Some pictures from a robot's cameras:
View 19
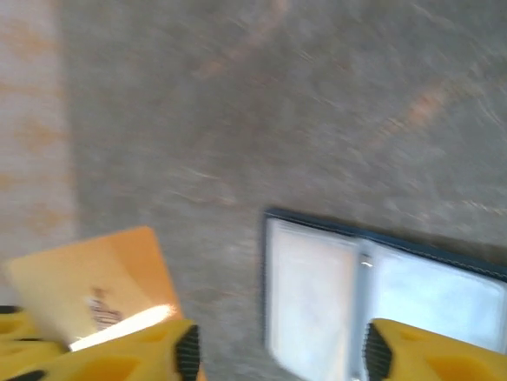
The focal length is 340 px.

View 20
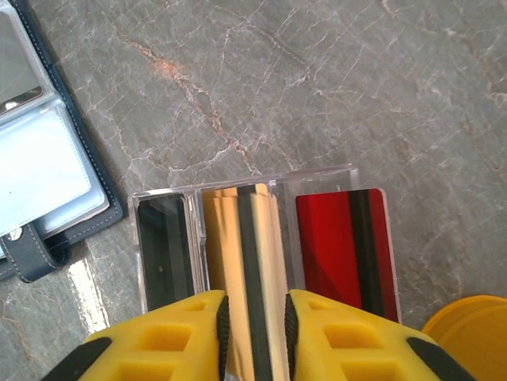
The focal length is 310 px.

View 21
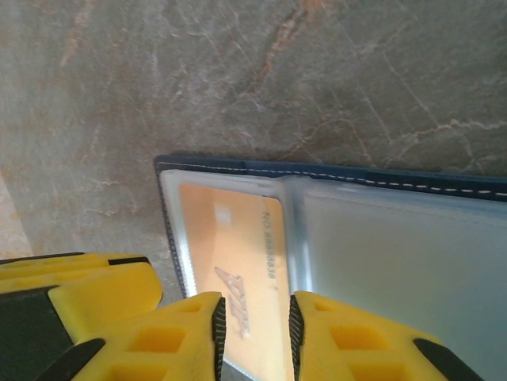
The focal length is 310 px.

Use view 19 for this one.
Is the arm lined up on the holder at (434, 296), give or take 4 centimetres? no
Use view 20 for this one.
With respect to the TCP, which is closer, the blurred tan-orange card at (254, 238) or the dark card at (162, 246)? blurred tan-orange card
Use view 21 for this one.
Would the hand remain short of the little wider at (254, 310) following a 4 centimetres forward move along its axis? no
